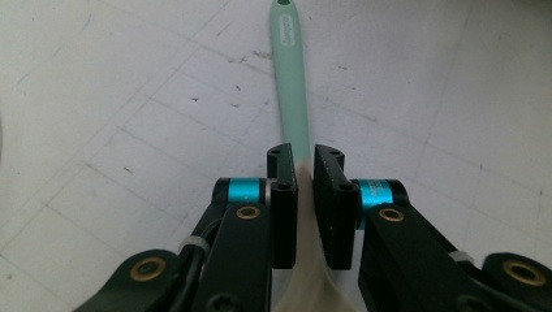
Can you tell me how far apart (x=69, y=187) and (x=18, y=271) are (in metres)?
0.031

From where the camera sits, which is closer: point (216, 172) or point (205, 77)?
point (216, 172)

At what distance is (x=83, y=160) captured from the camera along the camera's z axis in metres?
0.115

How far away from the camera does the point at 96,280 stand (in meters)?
0.095

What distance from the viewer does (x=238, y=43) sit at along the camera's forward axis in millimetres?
151

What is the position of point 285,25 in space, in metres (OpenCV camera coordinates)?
(0.005, -0.072, 0.154)

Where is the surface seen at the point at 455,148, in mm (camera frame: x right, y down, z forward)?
(79, -3, 125)

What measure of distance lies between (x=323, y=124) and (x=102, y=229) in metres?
0.098

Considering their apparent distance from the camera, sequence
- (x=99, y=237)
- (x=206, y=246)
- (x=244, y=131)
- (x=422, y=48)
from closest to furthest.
(x=206, y=246)
(x=99, y=237)
(x=244, y=131)
(x=422, y=48)

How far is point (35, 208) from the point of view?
0.105 m

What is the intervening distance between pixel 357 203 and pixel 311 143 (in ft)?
0.149

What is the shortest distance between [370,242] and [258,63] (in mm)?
108

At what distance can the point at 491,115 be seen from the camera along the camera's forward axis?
0.134 meters

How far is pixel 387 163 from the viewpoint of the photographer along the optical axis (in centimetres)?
12.0

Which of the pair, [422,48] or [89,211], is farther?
[422,48]

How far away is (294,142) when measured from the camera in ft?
0.346

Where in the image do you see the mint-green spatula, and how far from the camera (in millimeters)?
(290,83), 135 millimeters

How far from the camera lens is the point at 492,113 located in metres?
0.135
